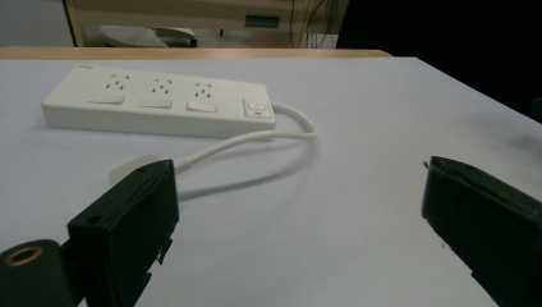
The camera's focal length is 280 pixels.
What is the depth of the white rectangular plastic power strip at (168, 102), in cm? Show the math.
Physical span ≈ 21.1 cm
Opposite edges: (49, 95), (271, 109)
Span in the image = √((271 − 49)² + (109 − 95)²) = 222 px
Distance from the camera = focal length × physical span / span in the image = 280 × 21.1 / 222 = 26.6 cm
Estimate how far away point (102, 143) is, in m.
0.254
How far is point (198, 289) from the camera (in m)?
0.173
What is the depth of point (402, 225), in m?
0.246
